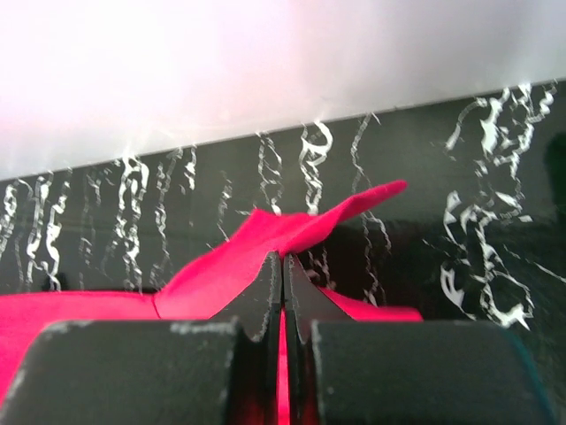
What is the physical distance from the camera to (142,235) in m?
0.363

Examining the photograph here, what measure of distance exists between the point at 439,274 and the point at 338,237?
0.256ft

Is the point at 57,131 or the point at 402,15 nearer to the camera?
the point at 402,15

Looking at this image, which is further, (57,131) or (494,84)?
(57,131)

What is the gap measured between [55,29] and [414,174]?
240mm

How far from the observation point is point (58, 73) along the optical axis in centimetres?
22.2

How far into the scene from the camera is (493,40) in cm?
19.0

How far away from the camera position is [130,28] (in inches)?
7.09

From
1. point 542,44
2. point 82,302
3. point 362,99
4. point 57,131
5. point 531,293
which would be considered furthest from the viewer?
point 82,302

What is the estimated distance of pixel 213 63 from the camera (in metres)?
0.213

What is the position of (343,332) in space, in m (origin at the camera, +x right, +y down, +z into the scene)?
(0.006, 0.011, 0.033)

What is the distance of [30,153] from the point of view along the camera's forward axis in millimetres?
380

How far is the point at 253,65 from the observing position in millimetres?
216

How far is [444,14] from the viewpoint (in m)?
0.170

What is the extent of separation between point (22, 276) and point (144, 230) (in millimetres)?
218

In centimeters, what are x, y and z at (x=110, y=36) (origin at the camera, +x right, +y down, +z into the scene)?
(-9.6, -9.8, 18.7)

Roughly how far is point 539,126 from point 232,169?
24.1 centimetres
